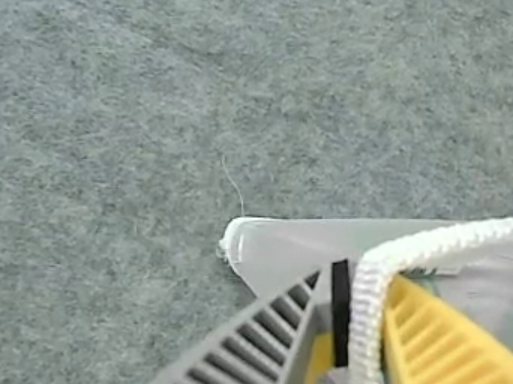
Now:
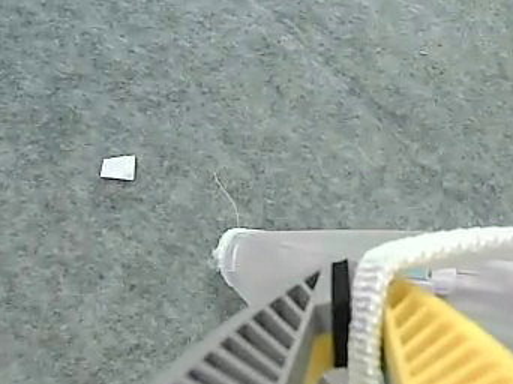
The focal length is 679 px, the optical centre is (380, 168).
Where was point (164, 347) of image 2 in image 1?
[33, 375]
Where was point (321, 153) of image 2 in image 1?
[143, 120]
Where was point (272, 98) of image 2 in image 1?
[68, 77]
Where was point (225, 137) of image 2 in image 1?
[29, 135]
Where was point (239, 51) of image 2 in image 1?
[13, 36]
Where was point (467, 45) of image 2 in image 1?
out of view
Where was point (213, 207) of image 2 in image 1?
[40, 214]
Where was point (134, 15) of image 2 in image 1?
out of view
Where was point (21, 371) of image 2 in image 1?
out of view
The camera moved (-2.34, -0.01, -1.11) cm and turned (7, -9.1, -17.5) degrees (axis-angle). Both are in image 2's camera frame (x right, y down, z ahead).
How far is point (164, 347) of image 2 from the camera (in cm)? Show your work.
Match in image 1: (33, 375)
Lens distortion: small
Corrected for the turn = (33, 375) rotated by (-7, 9.1, 17.5) degrees = (94, 354)
Parallax in x = 94 − 164 = -70 px
Pixels from centre = 94 − 380 = -286 px
Depth = (focal length × move right − pixels from centre × move ahead) ÷ parallax = (679 × (-2.34) − (-286) × (-1.11)) ÷ (-70) = (-1588.86 − 317.46) ÷ (-70) = -1906.32 ÷ (-70) = 27.2 cm
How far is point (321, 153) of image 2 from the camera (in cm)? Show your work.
Match in image 1: (143, 120)
Lens distortion: small
Corrected for the turn = (143, 120) rotated by (-7, 9.1, 17.5) degrees = (270, 152)
Parallax in x = 270 − 321 = -51 px
Pixels from centre = 270 − 380 = -110 px
Depth = (focal length × move right − pixels from centre × move ahead) ÷ parallax = (679 × (-2.34) − (-110) × (-1.11)) ÷ (-51) = (-1588.86 − 122.1) ÷ (-51) = -1710.96 ÷ (-51) = 33.5 cm
